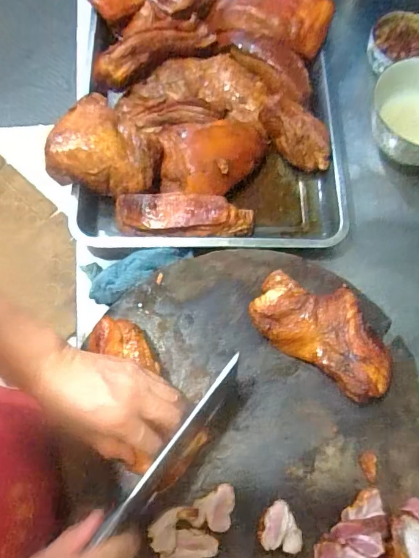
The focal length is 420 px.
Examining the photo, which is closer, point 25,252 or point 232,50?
point 232,50

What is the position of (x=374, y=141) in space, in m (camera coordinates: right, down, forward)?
(0.257, -0.210, 0.668)

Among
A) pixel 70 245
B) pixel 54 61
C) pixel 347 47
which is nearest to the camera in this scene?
pixel 347 47

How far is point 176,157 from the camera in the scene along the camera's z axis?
64.6 cm

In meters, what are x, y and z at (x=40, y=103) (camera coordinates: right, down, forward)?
(-0.671, -0.692, 1.830)

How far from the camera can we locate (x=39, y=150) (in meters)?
1.663

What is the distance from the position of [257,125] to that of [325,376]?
406 millimetres

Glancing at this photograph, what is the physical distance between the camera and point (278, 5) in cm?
70.5

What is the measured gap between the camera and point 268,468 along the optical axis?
446 millimetres

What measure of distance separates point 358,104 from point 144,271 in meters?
0.444

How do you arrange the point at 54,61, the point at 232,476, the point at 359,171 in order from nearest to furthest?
the point at 232,476 < the point at 359,171 < the point at 54,61

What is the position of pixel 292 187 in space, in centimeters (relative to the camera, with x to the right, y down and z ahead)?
(13.1, -13.9, 66.9)

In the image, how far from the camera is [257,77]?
698 mm

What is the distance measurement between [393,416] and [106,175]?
0.489 metres

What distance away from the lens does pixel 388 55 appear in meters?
0.711

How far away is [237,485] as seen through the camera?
1.445ft

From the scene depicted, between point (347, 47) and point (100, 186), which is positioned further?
point (347, 47)

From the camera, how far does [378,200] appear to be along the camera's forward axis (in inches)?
26.00

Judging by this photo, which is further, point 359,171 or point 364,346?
point 359,171

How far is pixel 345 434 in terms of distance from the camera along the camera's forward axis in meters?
0.452

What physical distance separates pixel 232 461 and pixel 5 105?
185.8cm

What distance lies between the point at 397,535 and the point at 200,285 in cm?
34.5

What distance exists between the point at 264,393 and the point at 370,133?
0.453 m
